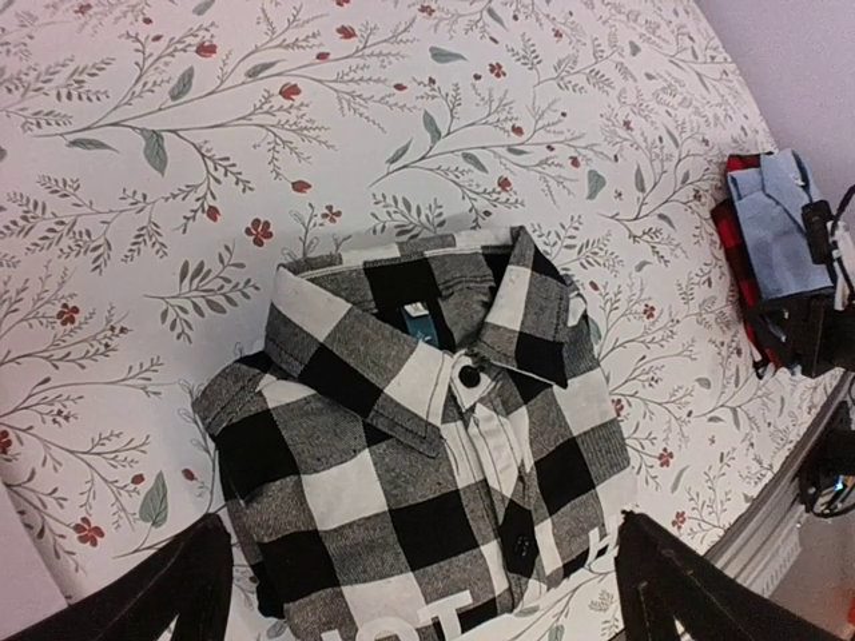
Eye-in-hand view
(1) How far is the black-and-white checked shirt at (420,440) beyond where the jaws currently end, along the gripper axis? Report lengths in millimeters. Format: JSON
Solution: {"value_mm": 102}
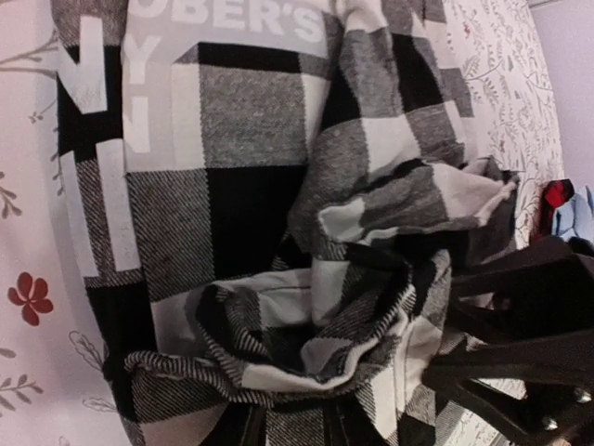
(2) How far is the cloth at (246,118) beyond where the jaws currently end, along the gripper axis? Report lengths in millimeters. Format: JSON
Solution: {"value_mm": 42}
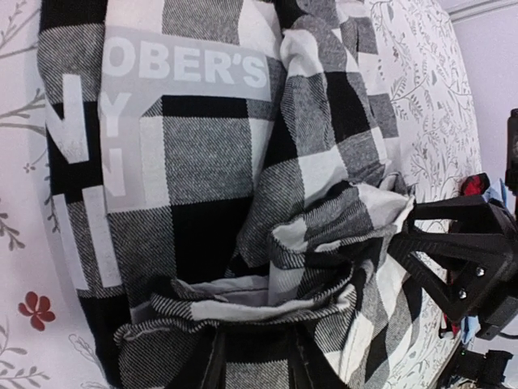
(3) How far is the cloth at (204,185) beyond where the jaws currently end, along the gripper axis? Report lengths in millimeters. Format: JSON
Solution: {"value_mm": 37}
